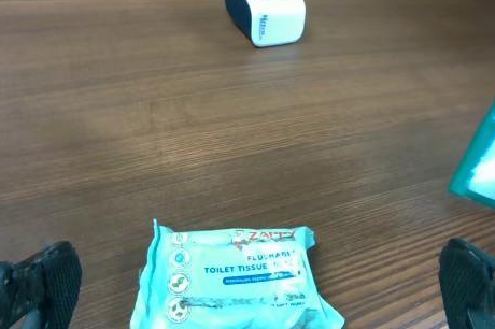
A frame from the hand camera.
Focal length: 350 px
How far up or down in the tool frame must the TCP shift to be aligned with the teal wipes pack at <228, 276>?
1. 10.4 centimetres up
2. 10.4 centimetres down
2
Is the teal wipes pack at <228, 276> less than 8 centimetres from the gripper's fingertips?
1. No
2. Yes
1
